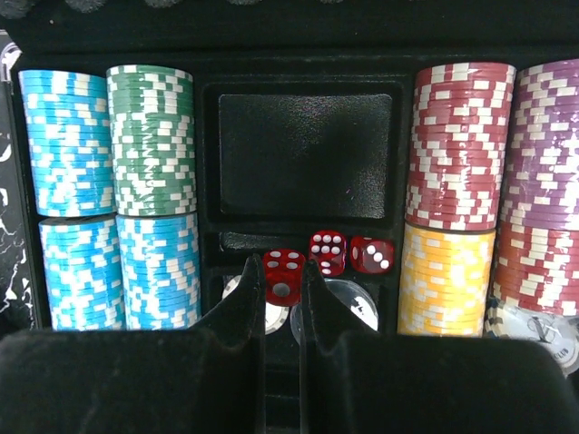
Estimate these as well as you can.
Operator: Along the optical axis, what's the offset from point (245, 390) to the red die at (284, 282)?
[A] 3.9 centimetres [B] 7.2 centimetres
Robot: [B]
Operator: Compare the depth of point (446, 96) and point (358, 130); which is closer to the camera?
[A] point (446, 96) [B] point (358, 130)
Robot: [A]
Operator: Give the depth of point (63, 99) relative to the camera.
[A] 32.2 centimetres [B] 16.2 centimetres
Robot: [B]
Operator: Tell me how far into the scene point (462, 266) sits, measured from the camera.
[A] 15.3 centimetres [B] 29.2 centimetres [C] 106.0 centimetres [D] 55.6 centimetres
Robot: [A]
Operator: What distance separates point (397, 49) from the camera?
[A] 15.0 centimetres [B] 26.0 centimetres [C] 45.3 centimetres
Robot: [A]
